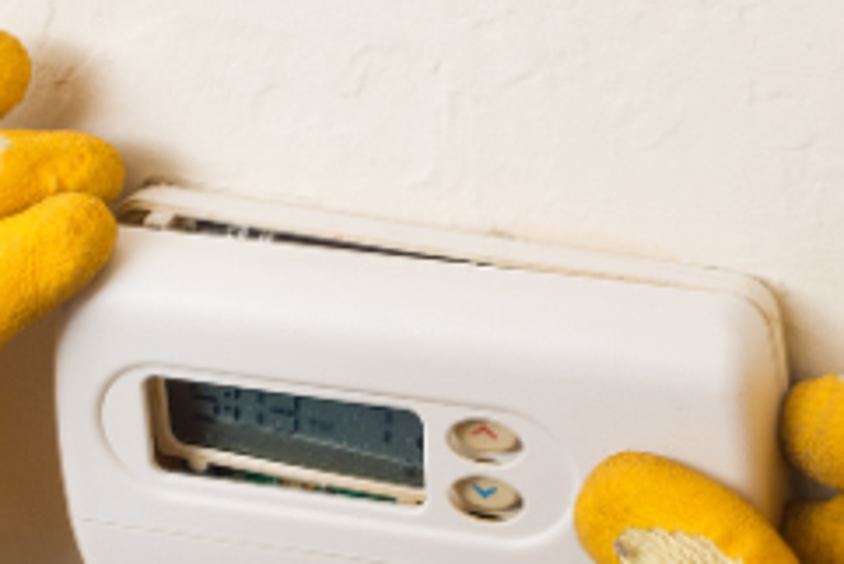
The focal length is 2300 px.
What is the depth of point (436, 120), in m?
0.46
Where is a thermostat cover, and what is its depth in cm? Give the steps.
Pixel: (393, 439)
Edge pixels: (64, 418), (779, 460)
Size in the image = sqrt((779 - 64)^2 + (460 - 418)^2) = 716 px
Real size: about 14.3 cm
Distance = focal length * real size / size in the image = 2300 * 14.3 / 716 = 45.9 cm
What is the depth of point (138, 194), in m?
0.47
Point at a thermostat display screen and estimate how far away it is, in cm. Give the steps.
Pixel: (299, 432)
Edge pixels: (166, 404), (422, 453)
Size in the image = sqrt((422 - 166)^2 + (453 - 404)^2) = 261 px
Real size: about 5.3 cm
Distance = focal length * real size / size in the image = 2300 * 5.3 / 261 = 46.7 cm
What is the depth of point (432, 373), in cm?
43.7
